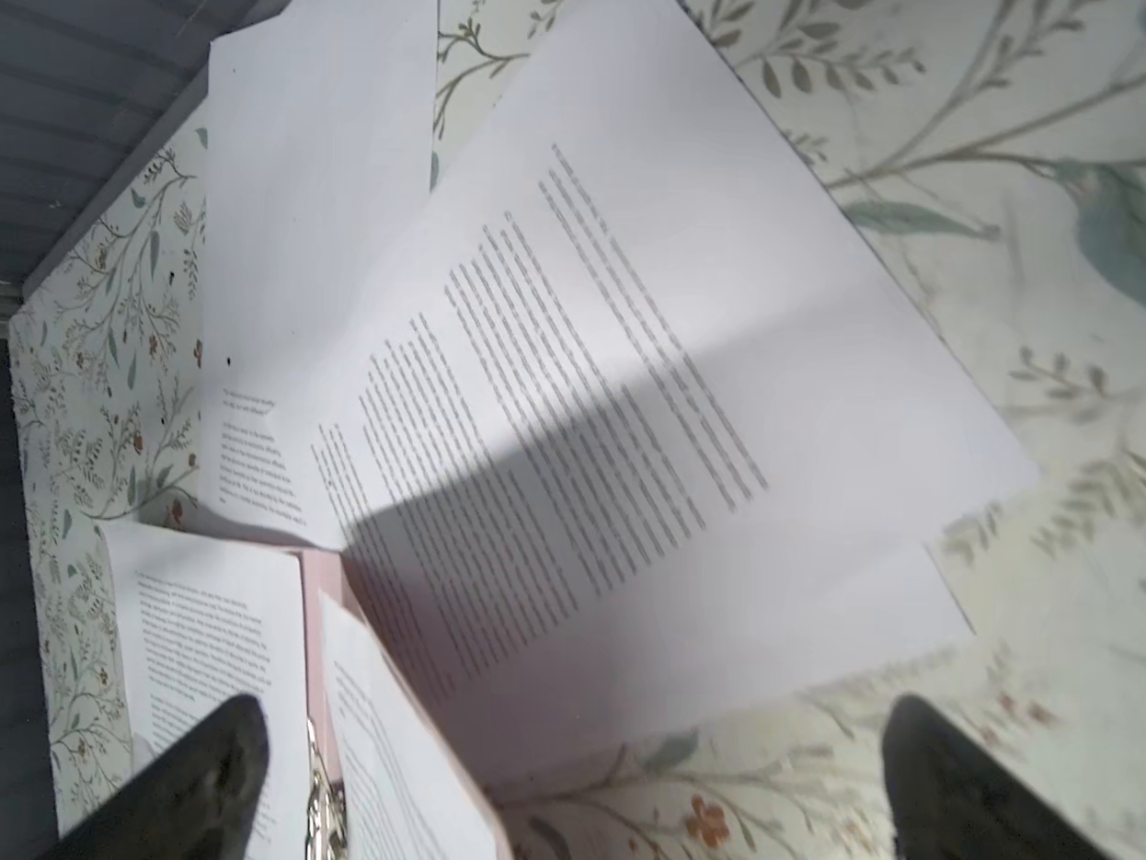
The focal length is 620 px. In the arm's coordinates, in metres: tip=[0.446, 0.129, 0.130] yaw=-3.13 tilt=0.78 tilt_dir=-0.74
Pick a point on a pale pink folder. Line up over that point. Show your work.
Pale pink folder: pixel (324, 567)
Spot straight below the gripper: (797, 562)
Offset right in the image ≈ -0.246 m
Offset up in the image ≈ -0.034 m
Image right, in the arm's axes = (cos(yaw), sin(yaw)) = (cos(-3.13), sin(-3.13)) = (-1.000, -0.012)
Image up, in the arm's axes = (-sin(yaw), cos(yaw)) = (0.012, -1.000)
Move = offset right * image right + offset up * image up = -0.246 * (-1.000, -0.012) + (-0.034) * (0.012, -1.000) = (0.246, 0.037) m
Target = tip + move = (0.446, 0.129) + (0.246, 0.037) = (0.692, 0.166) m
Length of the move = sqrt(0.246^2 + 0.037^2) = 0.249 m
Lined up to begin with (within 0.02 m)? 0.249 >= 0.02, so no
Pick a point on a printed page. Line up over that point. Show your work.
Printed page: pixel (317, 110)
Spot straight below the gripper: (797, 562)
Offset right in the image ≈ -0.242 m
Offset up in the image ≈ 0.192 m
Image right, in the arm's axes = (cos(yaw), sin(yaw)) = (cos(-3.13), sin(-3.13)) = (-1.000, -0.012)
Image up, in the arm's axes = (-sin(yaw), cos(yaw)) = (0.012, -1.000)
Move = offset right * image right + offset up * image up = -0.242 * (-1.000, -0.012) + 0.192 * (0.012, -1.000) = (0.244, -0.189) m
Target = tip + move = (0.446, 0.129) + (0.244, -0.189) = (0.690, -0.060) m
Length of the move = sqrt(0.244^2 + (-0.189)^2) = 0.309 m
Lined up to begin with (within 0.02 m)? 0.309 >= 0.02, so no
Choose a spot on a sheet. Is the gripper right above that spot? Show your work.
Sheet: pixel (648, 432)
Spot straight below the gripper: (797, 562)
Offset right in the image ≈ -0.051 m
Offset up in the image ≈ 0.037 m
Image right, in the arm's axes = (cos(yaw), sin(yaw)) = (cos(-3.13), sin(-3.13)) = (-1.000, -0.012)
Image up, in the arm's axes = (-sin(yaw), cos(yaw)) = (0.012, -1.000)
Move = offset right * image right + offset up * image up = -0.051 * (-1.000, -0.012) + 0.037 * (0.012, -1.000) = (0.051, -0.036) m
Target = tip + move = (0.446, 0.129) + (0.051, -0.036) = (0.497, 0.093) m
Length of the move = sqrt(0.051^2 + (-0.036)^2) = 0.062 m
Lined up (within 0.02 m)? 0.062 >= 0.02, so no
